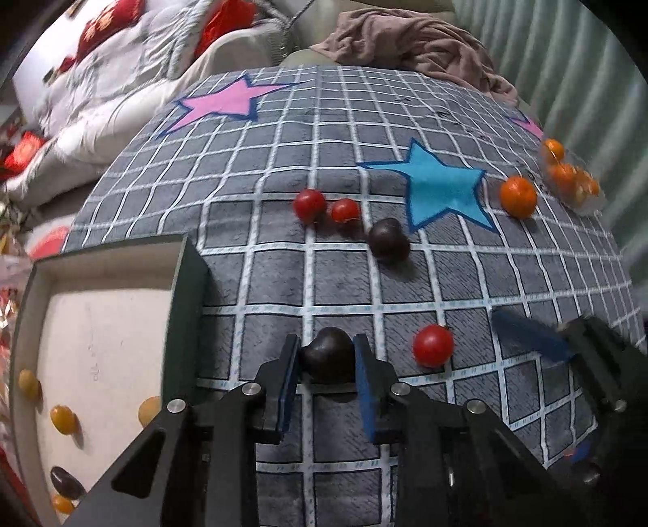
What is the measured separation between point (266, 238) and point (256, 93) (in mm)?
291

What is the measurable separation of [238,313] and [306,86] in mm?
350

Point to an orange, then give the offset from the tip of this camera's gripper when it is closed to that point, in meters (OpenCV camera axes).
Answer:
[517,197], offset (0.165, -0.104, 0.031)

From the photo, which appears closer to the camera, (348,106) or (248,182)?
(248,182)

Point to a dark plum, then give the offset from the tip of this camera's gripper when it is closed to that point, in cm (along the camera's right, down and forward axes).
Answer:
(329, 357), offset (0.1, 0.0, -2.5)

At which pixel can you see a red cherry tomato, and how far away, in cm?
(432, 345), 11.3 cm

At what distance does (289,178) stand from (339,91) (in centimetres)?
22.7

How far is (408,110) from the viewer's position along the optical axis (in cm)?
26.5

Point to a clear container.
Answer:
(575, 183)

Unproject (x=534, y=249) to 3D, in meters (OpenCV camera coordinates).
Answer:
(0.183, -0.025, 0.163)

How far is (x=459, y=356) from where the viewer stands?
0.411ft

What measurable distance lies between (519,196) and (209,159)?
0.946 feet

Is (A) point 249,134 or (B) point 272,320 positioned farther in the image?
(A) point 249,134

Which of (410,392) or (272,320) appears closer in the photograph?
(410,392)

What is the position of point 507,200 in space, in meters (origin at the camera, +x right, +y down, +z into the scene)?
(0.160, -0.068, 0.171)

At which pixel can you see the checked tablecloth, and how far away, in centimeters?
(284, 280), 14.6 centimeters

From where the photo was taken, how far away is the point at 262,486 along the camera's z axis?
0.09m

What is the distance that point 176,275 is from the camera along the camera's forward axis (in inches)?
4.28

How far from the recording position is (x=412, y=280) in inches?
5.82

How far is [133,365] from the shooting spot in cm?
11.2

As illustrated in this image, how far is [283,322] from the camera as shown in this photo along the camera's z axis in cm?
13.3

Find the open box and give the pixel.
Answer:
[184, 324]

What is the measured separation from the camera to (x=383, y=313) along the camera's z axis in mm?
138
